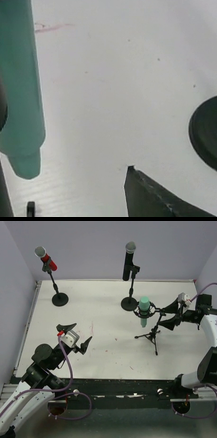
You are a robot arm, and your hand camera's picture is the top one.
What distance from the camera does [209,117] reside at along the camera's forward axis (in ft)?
1.45

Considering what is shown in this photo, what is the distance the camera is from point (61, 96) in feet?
1.51

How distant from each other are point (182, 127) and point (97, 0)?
24.9 centimetres

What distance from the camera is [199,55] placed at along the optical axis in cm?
52.7

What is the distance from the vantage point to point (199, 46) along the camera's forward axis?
0.54m

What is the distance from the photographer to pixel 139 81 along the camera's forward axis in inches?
19.15

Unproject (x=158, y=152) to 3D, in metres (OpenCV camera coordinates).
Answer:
(0.055, 0.050, 0.424)

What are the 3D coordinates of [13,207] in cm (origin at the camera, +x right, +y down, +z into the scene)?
(-9.6, 10.0, 36.5)

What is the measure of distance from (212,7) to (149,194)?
1.725 feet

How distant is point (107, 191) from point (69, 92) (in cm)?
14.0

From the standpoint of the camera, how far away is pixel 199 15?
1.896ft

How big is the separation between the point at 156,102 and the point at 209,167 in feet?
0.33

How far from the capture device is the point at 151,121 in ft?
1.48

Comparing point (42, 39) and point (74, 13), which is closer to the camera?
point (42, 39)

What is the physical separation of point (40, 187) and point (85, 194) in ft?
0.16

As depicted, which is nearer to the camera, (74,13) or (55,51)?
(55,51)

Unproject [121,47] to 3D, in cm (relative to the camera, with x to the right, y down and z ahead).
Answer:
(1.6, -8.2, 52.2)

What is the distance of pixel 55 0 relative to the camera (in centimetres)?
57.1

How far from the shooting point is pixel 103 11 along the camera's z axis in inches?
22.19

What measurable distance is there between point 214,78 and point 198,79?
2.1 centimetres
